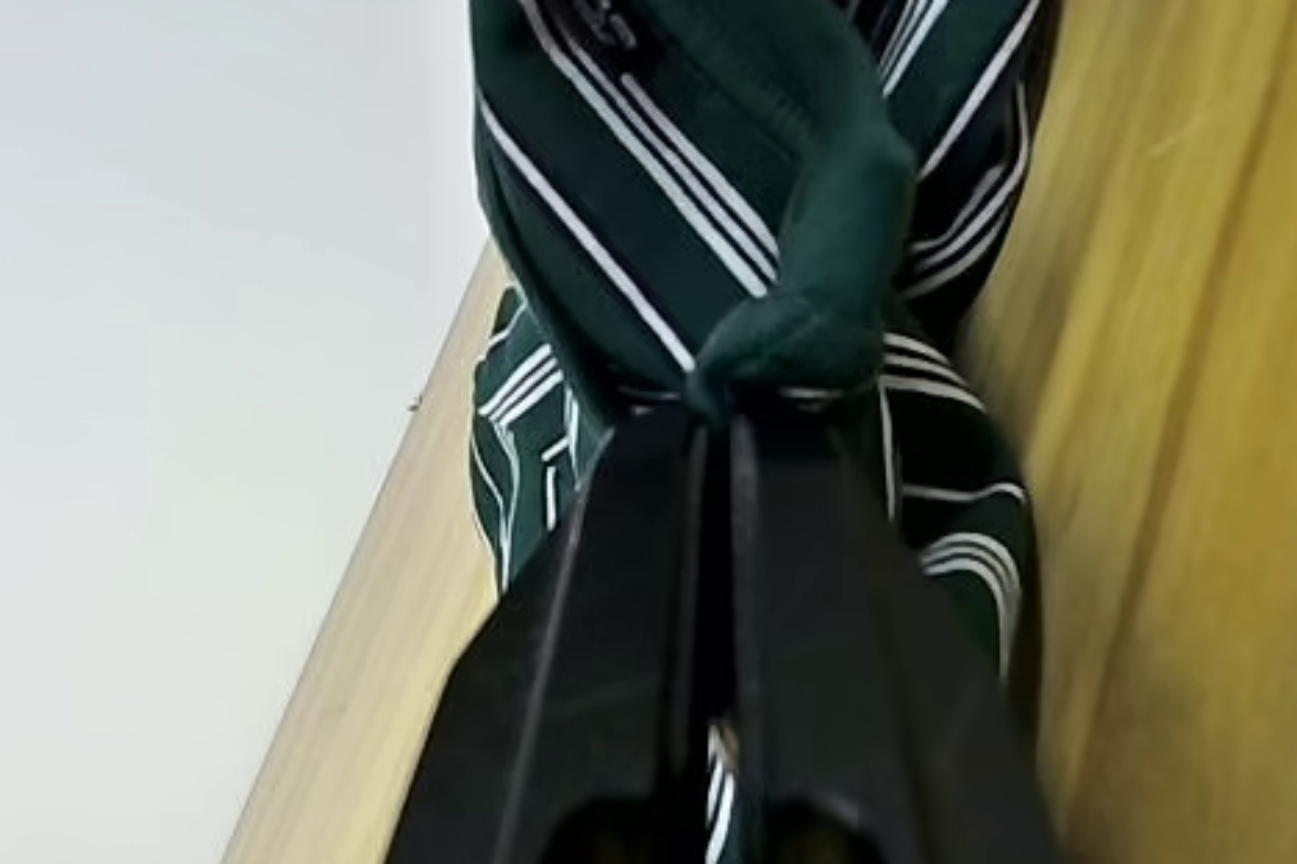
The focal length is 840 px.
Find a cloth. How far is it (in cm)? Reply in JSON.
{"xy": [765, 51], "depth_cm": 11.1}
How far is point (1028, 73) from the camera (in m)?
0.135
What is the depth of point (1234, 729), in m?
0.082
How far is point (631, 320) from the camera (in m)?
0.114
